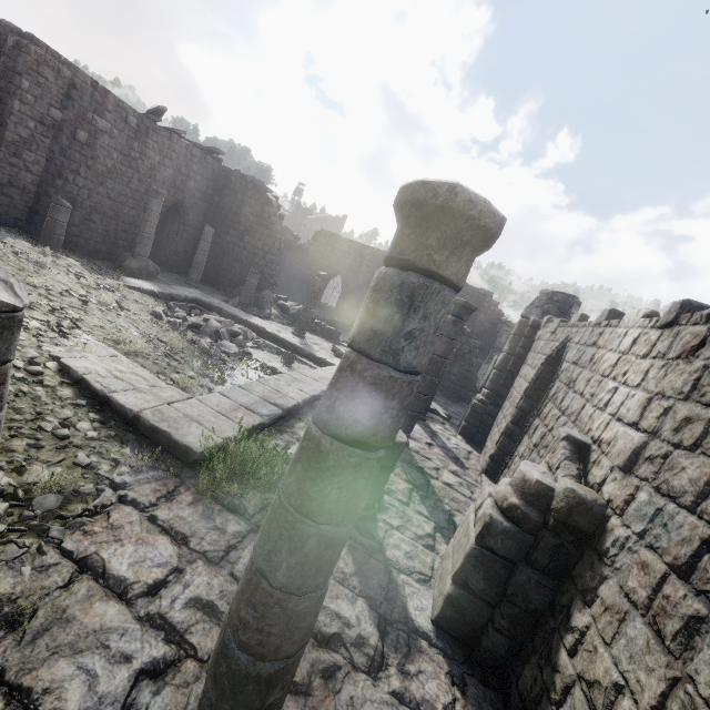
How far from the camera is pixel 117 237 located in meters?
17.5

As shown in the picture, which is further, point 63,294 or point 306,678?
point 63,294

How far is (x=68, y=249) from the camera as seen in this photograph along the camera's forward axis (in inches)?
604

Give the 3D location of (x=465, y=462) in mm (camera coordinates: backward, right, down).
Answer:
(-10148, 3156, 3060)

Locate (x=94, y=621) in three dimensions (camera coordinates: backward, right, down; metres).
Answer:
(-2.97, -2.18, 2.23)

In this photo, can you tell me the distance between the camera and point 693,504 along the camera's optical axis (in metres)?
2.63

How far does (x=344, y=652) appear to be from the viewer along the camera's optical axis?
11.8 feet

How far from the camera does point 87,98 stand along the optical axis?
46.0 ft

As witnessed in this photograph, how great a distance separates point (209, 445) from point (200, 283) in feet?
59.7

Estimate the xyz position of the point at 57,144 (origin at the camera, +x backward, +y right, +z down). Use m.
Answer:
(-13.77, -11.56, -8.16)

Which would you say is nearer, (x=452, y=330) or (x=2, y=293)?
(x=2, y=293)

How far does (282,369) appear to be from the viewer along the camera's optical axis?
39.9ft

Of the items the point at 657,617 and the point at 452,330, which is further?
the point at 452,330

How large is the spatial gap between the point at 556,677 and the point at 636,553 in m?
1.37

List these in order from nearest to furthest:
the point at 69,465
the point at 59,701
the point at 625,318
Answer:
the point at 59,701
the point at 69,465
the point at 625,318

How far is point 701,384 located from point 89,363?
830 centimetres

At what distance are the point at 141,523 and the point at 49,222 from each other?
13268 mm

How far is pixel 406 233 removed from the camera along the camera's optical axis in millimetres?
1880

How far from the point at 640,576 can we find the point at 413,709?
2401mm

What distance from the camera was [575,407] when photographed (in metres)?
5.73

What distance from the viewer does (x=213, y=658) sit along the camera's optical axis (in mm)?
2467

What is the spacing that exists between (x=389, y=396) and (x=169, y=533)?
3.62 m

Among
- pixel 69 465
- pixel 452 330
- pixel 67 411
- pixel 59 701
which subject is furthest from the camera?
pixel 452 330
